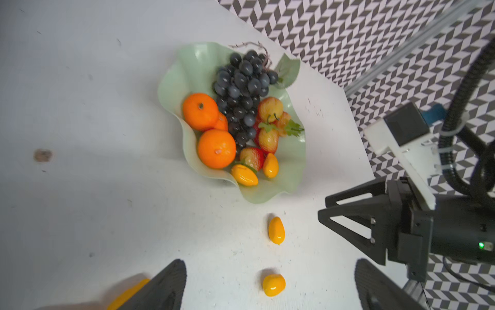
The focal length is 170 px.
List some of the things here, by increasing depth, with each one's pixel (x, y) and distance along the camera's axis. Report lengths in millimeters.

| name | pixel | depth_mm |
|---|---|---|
| orange fruit | [216, 148] | 194 |
| orange fruit | [200, 111] | 208 |
| yellow mango | [244, 175] | 227 |
| green wavy bowl | [196, 67] | 231 |
| orange fruit | [222, 124] | 237 |
| yellow mango | [276, 232] | 266 |

